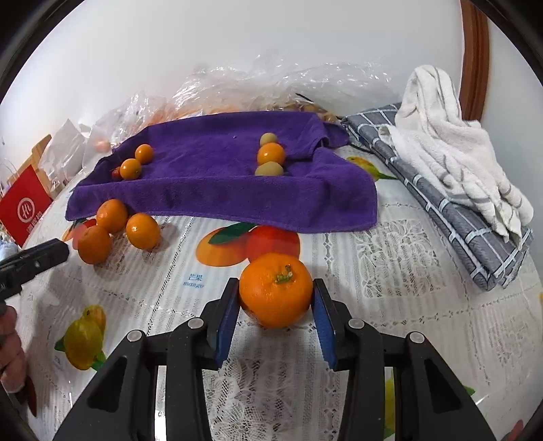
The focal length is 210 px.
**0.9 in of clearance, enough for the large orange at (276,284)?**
no

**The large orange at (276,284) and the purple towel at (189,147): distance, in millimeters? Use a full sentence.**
The distance separating the large orange at (276,284) and the purple towel at (189,147) is roughly 284 mm.

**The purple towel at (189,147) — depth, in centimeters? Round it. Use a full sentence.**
The purple towel at (189,147) is at a depth of 29 cm.

